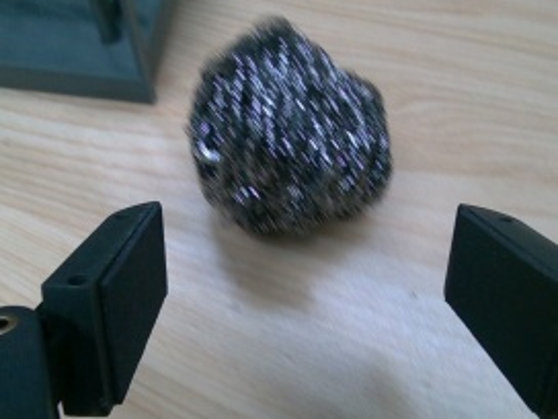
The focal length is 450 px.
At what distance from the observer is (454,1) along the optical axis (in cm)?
22.6

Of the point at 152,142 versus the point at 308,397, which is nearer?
the point at 308,397

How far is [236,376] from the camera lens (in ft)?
0.41

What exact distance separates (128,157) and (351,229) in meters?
0.09

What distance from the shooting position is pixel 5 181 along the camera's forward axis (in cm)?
16.4

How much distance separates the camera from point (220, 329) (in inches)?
5.28

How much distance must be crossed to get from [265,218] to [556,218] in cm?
10.5

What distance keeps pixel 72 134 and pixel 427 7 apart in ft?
0.58

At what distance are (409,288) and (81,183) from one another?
121 mm

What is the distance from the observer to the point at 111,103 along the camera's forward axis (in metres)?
0.18

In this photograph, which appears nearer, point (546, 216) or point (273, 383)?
point (273, 383)

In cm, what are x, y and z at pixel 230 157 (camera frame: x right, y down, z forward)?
(-1.3, -1.4, 11.9)

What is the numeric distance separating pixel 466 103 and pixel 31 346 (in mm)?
180

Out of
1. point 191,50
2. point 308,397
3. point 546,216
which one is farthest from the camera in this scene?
point 191,50

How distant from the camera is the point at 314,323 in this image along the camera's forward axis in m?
0.14

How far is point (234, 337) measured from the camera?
0.435ft

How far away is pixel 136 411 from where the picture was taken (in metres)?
0.12

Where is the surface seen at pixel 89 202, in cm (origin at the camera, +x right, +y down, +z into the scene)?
(-6.8, -0.3, 15.9)

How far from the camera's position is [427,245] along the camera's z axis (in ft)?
0.49

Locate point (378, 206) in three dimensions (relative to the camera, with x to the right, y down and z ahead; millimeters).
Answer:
(35, -1, 158)

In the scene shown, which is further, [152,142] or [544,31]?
[544,31]

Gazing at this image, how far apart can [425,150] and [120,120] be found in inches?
4.79

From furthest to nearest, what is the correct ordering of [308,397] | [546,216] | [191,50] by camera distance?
[191,50] > [546,216] > [308,397]
